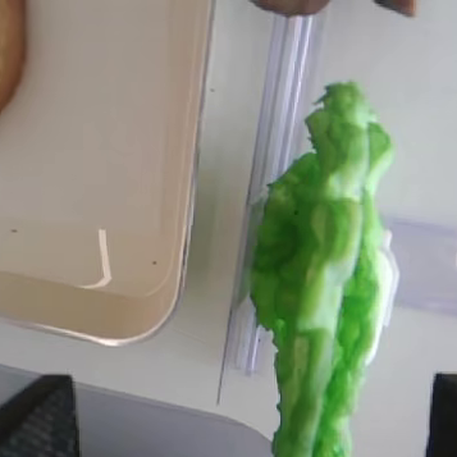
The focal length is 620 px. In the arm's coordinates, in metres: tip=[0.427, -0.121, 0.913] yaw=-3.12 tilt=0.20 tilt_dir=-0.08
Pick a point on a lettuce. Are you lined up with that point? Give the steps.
Lettuce: pixel (320, 295)
Going straight down, the gripper lands at: (315, 237)
Gap right in the picture ~ 0.012 m
Gap up in the picture ~ 0.024 m, after correcting for the viewing angle (in raw pixels, the point is below the landing spot)
Picture right, in the arm's axes = (cos(yaw), sin(yaw)) = (cos(-3.12), sin(-3.12)) = (-1.000, -0.022)
Picture up, in the arm's axes = (-sin(yaw), cos(yaw)) = (0.022, -1.000)
Move = gap right * picture right + gap up * picture up = 0.012 * (-1.000, -0.022) + 0.024 * (0.022, -1.000) = (-0.011, -0.024) m
Goal = tip + move = (0.427, -0.121) + (-0.011, -0.024) = (0.416, -0.145) m
Length of the move = sqrt((-0.011)**2 + (-0.024)**2) = 0.026 m
Lined up (within 0.02 m)? 0.026 >= 0.02, so no
